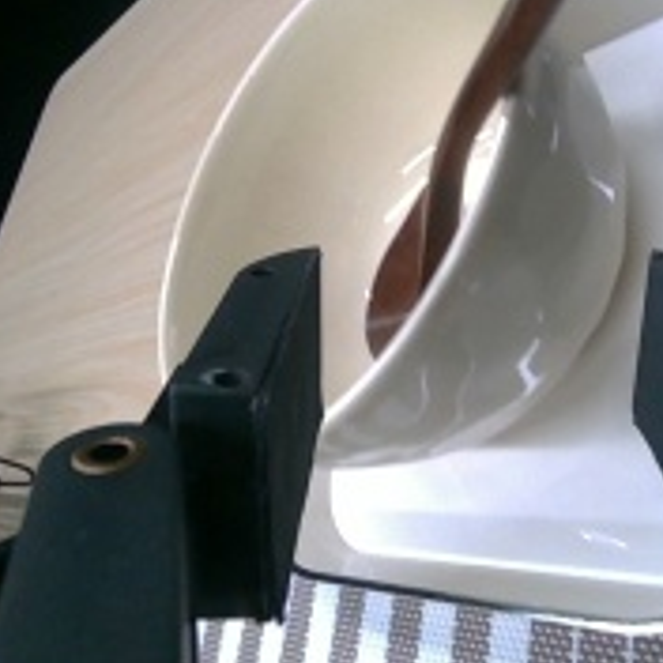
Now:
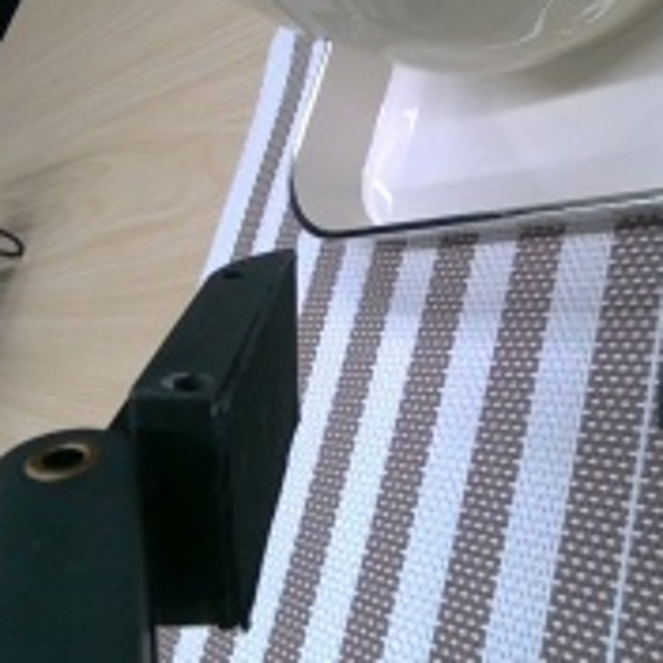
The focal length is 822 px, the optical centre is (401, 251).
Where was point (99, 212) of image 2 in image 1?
hidden
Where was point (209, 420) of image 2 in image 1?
on the gripper
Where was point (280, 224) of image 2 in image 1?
hidden
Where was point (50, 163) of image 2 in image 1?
[54, 387]
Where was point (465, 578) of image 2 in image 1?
out of view
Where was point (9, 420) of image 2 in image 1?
out of view
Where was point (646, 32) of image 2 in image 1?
[550, 401]
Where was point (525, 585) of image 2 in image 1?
out of view
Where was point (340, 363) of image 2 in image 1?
out of view
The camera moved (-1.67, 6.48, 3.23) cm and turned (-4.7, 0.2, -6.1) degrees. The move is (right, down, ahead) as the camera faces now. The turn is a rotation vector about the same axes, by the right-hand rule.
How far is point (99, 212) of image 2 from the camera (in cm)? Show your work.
Same point in image 1: hidden, so can't triangulate
Depth by eye ≈ 35.1 cm
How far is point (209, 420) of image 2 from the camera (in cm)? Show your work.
Same point in image 1: it moves with the camera, so can't triangulate
Depth by eye ≈ 7.0 cm
